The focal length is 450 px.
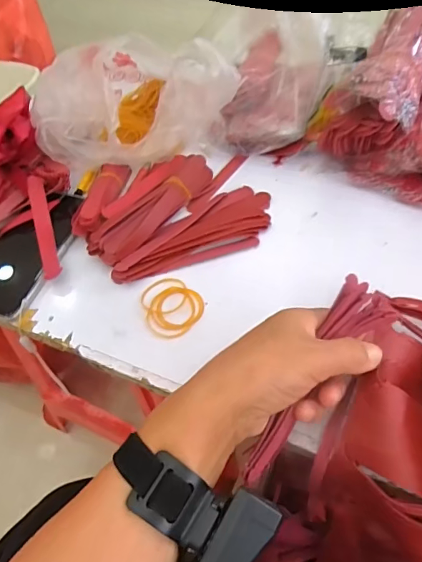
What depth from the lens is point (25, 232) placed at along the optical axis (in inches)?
20.08

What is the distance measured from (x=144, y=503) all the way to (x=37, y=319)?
0.235 metres

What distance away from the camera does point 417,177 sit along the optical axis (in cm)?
47.1

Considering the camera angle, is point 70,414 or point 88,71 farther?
point 70,414

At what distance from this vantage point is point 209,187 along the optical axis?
1.686 feet

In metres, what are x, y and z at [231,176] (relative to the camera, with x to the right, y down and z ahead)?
(0.024, -0.120, 0.522)

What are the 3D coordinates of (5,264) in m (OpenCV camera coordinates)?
(-0.218, -0.017, 0.478)

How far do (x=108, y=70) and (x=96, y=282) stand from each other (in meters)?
0.267

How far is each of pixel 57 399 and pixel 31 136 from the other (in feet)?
1.360

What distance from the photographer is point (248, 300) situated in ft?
1.400

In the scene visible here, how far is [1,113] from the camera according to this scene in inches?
19.49

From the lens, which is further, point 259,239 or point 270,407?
point 259,239

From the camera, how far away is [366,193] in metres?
0.483

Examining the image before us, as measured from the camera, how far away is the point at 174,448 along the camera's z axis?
264 millimetres

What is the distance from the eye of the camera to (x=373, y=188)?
1.588 ft

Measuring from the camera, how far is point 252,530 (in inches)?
10.32

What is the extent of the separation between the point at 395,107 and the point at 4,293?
1.390 feet

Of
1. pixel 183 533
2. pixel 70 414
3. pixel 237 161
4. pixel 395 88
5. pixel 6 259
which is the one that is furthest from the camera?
pixel 70 414

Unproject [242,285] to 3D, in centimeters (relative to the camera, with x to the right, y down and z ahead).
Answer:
(3.0, 0.4, 43.5)

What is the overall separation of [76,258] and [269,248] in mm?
200

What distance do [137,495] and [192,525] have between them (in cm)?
4.0

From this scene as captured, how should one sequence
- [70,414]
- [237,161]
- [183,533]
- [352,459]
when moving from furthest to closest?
1. [70,414]
2. [237,161]
3. [352,459]
4. [183,533]

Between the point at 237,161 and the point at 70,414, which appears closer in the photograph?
the point at 237,161
